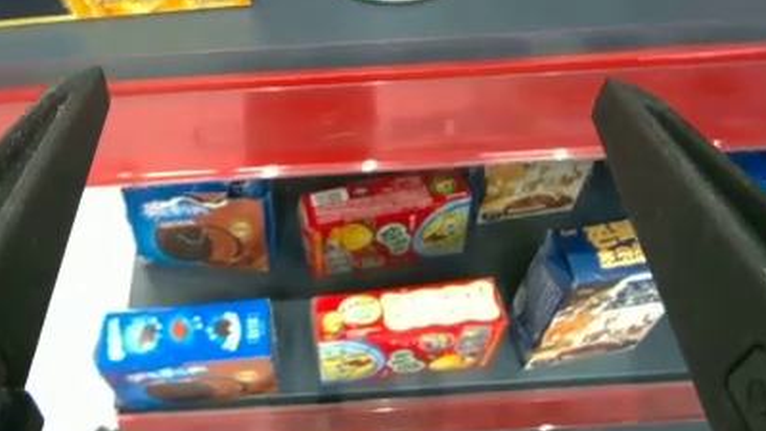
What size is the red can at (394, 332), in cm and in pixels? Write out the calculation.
True size ≈ 15.9 cm
Opposite edges: (318, 341), (506, 320)
Size in pixels = √((506 − 318)² + (341 − 320)²) = 189 px
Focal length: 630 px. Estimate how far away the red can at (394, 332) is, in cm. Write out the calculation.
Depth = focal length × true size / size in pixels = 630 × 15.9 / 189 = 53.0 cm
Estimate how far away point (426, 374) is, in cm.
56.8
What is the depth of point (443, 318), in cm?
52.6
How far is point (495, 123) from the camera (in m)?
0.258
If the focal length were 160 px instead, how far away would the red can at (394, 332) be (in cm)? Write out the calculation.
Depth = focal length × true size / size in pixels = 160 × 15.9 / 189 = 13.5 cm
